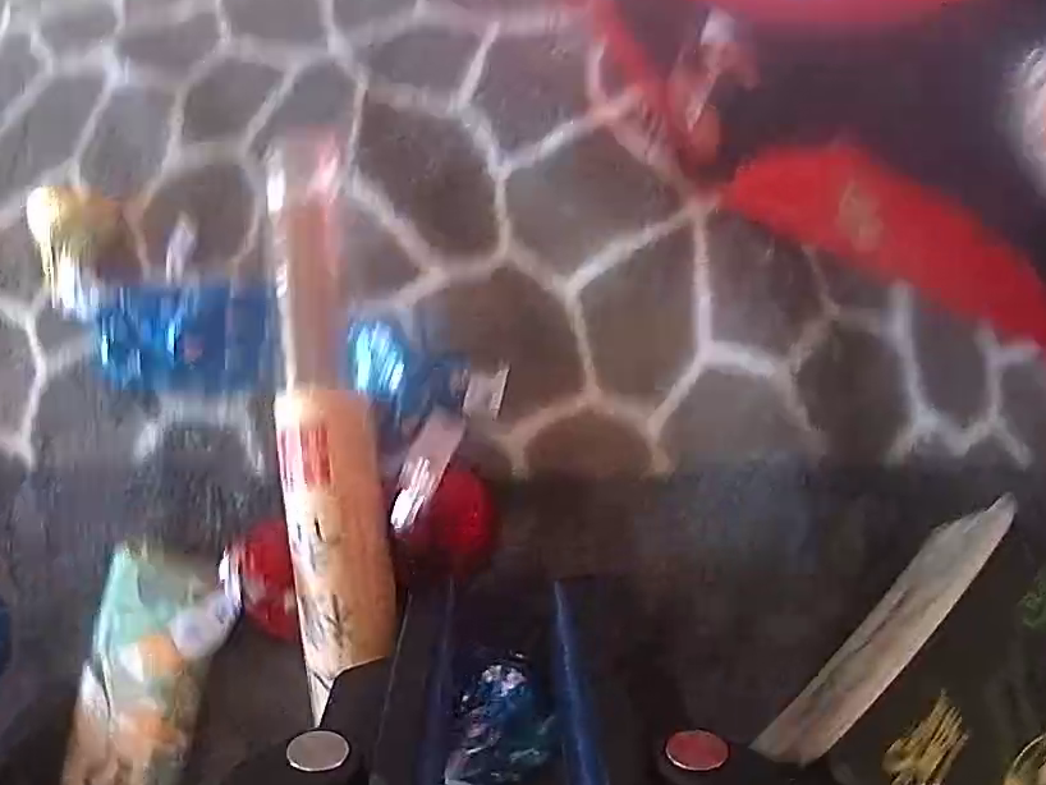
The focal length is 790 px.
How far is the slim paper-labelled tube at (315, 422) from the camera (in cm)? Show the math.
Actual size: about 1.5 cm
Edge pixels: (276, 428), (370, 416)
Size in pixels = sqrt((370 - 276)^2 + (428 - 416)^2) = 95 px
Distance = focal length * actual size / size in pixels = 790 * 1.5 / 95 = 12.5 cm
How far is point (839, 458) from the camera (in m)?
0.13
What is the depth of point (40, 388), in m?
0.15
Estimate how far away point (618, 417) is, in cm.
13.5
